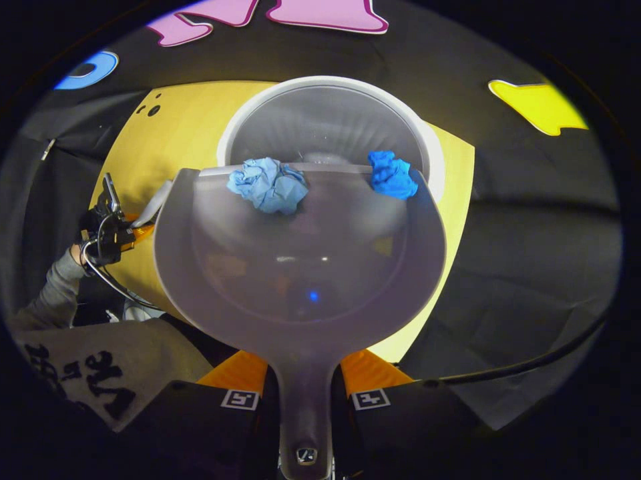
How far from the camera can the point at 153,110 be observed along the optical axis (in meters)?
0.412

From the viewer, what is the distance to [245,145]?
0.665 ft

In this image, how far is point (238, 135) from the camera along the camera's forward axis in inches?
7.31

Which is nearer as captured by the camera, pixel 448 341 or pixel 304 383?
pixel 304 383

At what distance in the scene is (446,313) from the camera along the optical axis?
0.729 meters

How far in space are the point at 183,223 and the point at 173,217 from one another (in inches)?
0.46

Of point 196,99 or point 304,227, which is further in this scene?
point 196,99

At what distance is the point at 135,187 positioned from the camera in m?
0.418

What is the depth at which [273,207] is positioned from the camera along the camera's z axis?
0.163 metres

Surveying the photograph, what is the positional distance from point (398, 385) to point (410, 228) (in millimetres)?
134

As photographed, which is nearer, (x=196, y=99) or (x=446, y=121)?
(x=446, y=121)

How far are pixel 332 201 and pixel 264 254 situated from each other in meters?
0.075

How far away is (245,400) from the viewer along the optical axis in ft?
0.184

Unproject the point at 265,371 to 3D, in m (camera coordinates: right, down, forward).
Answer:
(-0.027, 0.077, 0.087)

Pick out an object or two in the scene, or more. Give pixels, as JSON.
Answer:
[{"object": "white garbage bin", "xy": [333, 117]}]

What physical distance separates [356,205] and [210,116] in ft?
1.709

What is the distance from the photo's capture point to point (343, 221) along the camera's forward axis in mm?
173

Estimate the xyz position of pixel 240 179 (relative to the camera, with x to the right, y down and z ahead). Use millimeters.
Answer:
(-64, -57, 160)
